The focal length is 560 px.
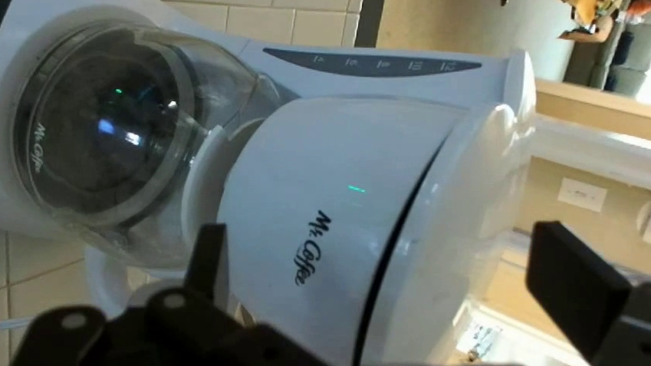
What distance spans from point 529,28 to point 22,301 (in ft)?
18.61

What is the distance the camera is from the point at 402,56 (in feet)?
1.10

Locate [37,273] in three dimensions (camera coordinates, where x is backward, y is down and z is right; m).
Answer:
(-0.427, 0.071, -0.227)

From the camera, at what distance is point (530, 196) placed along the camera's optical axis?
175.2cm

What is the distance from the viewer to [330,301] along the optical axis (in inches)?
8.39

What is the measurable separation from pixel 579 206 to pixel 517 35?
3.98 m

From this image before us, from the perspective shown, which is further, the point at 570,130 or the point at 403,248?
the point at 570,130

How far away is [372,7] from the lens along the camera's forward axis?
114.71 inches

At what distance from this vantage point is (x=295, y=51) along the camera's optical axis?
0.36 m

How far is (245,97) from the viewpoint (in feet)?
0.94

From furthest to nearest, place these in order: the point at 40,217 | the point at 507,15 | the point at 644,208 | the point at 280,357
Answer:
the point at 507,15
the point at 644,208
the point at 40,217
the point at 280,357

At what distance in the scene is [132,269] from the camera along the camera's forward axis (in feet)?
1.34

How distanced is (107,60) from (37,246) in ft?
0.62

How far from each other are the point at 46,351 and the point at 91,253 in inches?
11.97

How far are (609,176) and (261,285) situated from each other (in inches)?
62.94

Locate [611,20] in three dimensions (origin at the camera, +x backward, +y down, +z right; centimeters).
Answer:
(-383.2, -106.5, 185.5)

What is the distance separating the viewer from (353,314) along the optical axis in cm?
20.7

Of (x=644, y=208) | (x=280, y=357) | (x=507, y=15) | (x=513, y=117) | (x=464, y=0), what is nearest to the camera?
(x=280, y=357)

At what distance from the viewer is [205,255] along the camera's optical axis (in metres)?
0.14

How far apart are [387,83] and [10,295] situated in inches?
12.77

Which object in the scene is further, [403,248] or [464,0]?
[464,0]

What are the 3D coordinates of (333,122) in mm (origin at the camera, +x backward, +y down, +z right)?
(-241, -26, 3)

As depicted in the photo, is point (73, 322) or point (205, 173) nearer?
point (73, 322)
